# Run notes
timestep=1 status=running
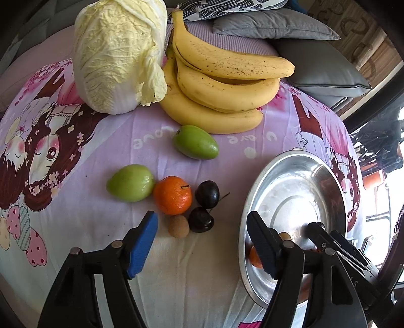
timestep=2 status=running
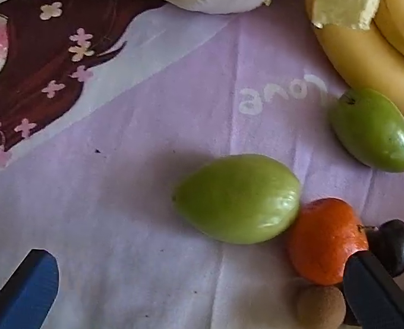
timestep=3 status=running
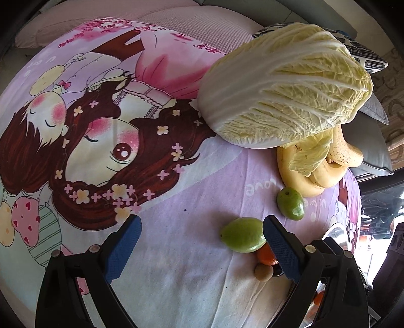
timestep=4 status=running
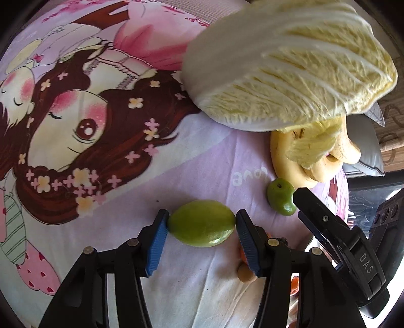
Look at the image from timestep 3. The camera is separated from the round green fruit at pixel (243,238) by 13.8 cm.
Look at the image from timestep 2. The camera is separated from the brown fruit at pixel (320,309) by 15.4 cm.
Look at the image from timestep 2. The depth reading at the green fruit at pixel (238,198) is 14.7 cm.
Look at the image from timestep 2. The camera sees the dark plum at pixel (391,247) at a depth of 16.1 cm.
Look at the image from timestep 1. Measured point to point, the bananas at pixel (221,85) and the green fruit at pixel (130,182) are 15.0 cm apart.
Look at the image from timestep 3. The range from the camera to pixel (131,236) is 9.1 cm.
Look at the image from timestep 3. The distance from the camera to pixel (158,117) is 16.6 cm.
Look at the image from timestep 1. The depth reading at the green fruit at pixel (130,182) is 14.2 cm.
